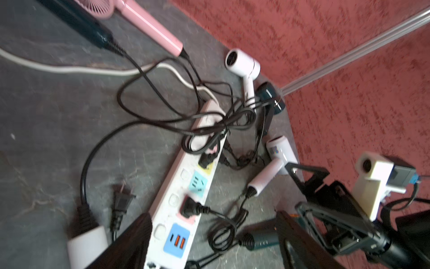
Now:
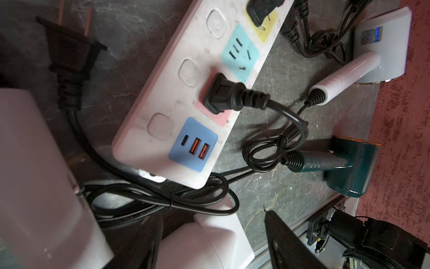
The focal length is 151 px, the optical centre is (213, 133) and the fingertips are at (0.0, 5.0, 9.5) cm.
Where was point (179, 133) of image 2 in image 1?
[169, 233]
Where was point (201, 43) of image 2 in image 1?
[178, 185]
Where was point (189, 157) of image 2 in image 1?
[174, 248]
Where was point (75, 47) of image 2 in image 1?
[126, 200]
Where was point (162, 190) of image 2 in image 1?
out of view
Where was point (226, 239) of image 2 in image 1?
out of view
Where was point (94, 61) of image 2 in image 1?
[129, 203]
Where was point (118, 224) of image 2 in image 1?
out of view
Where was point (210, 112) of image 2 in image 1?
[184, 217]
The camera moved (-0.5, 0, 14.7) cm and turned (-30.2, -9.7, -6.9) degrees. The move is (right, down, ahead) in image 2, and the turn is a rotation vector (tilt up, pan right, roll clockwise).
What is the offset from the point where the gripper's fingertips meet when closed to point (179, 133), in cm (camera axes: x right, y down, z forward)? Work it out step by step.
Match in image 1: (169, 233)
Lens distortion: small, but non-square pixels can throw off triangulation
Estimated depth ~ 11.4 cm
Right of the camera = (x - centre x) * depth / focal length = (179 - 213) * 11.4 / 151 = -2.6 cm
Down from the camera = (y - centre y) * depth / focal length = (133 - 133) * 11.4 / 151 = 0.0 cm
Offset = (right, down, depth) - fingertips = (-2.6, 0.0, 11.4) - (0.0, 5.0, 9.5) = (-2.6, -5.0, 1.9) cm
Would the fingertips close on that exact spot? no
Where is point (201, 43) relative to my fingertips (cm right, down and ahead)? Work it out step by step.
Match in image 1: (178, 185)
Lens distortion: small, but non-square pixels can throw off triangulation
Estimated depth ~ 11.1 cm
Right of the camera ~ -0.9 cm
Down from the camera ~ -6.2 cm
Offset = (right, down, depth) - fingertips = (-0.9, -6.2, 11.1) - (0.0, 5.0, 9.5) = (-0.9, -11.2, 1.6) cm
Would the fingertips close on that exact spot? no
